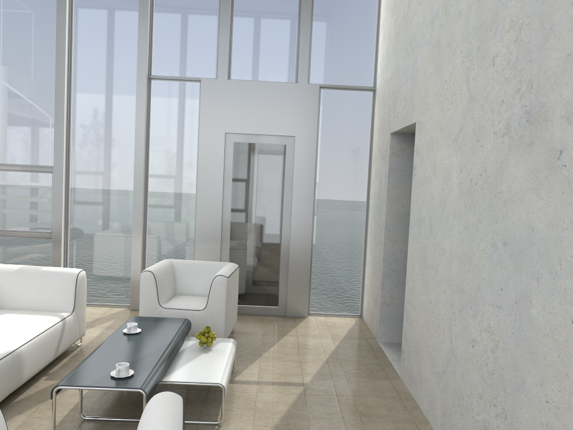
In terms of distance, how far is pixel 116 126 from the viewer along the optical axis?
576cm

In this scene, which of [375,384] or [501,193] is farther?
[375,384]

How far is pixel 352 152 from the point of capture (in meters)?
5.83

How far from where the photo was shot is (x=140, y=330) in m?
3.74

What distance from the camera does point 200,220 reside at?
5.73 m

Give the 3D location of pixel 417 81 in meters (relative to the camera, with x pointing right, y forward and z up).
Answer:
(1.06, 4.01, 1.08)

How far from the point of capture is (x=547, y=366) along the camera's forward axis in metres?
1.96

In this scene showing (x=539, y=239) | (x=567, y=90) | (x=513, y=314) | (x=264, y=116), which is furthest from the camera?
(x=264, y=116)

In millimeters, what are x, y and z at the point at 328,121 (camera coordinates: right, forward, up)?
(488, 5804, 1090)

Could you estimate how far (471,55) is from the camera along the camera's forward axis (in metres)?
2.89

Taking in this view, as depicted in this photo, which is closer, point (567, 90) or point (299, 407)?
point (567, 90)

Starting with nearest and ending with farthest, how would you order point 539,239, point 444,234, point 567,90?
point 567,90, point 539,239, point 444,234

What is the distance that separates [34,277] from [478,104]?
3.77 metres

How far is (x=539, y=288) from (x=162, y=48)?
16.2 feet

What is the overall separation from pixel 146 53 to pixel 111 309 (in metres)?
2.96

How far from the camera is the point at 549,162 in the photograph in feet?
6.60

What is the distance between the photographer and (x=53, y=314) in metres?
4.09

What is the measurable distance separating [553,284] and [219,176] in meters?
4.24

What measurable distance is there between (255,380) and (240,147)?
9.11 ft

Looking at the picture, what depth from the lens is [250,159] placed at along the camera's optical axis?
5735 mm

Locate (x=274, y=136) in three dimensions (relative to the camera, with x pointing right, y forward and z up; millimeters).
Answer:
(-138, 5709, 898)

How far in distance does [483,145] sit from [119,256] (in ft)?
14.7

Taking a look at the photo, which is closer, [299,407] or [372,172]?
[299,407]
